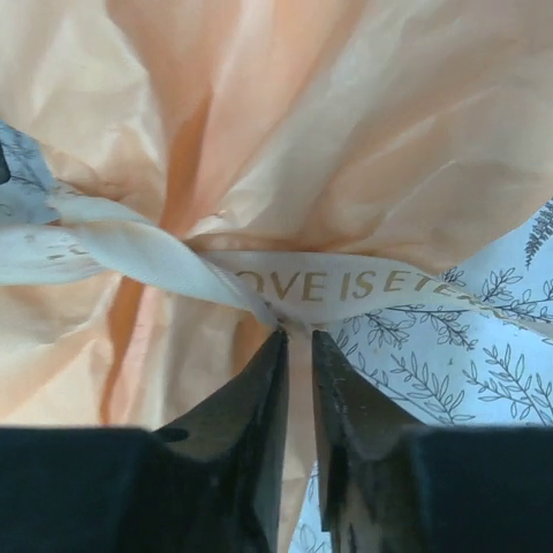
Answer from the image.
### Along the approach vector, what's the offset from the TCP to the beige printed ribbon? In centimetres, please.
1.7

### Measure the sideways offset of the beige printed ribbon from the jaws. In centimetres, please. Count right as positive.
0.4

